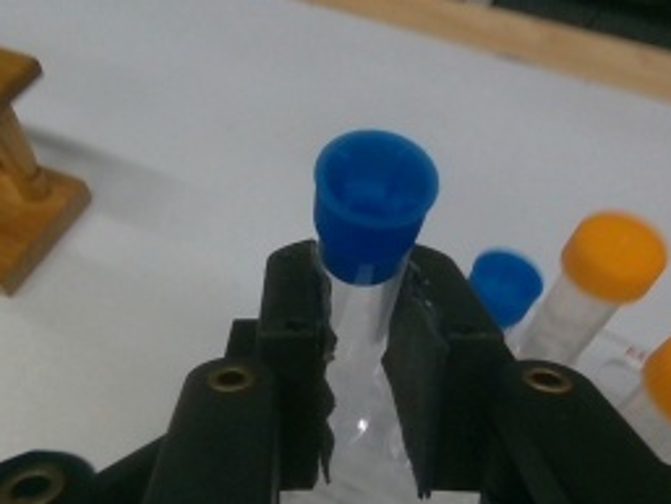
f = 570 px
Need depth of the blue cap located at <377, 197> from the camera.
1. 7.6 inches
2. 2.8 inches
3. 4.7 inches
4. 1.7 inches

2. 2.8 inches

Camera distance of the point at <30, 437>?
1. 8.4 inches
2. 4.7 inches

1. 8.4 inches

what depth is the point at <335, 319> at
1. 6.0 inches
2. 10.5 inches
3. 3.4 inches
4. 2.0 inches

3. 3.4 inches

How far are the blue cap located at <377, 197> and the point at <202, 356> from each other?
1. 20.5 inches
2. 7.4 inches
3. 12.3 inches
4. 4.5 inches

2. 7.4 inches

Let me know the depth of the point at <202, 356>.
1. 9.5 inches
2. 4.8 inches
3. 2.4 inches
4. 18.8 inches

1. 9.5 inches

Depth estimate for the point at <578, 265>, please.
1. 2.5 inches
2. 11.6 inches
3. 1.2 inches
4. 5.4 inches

4. 5.4 inches

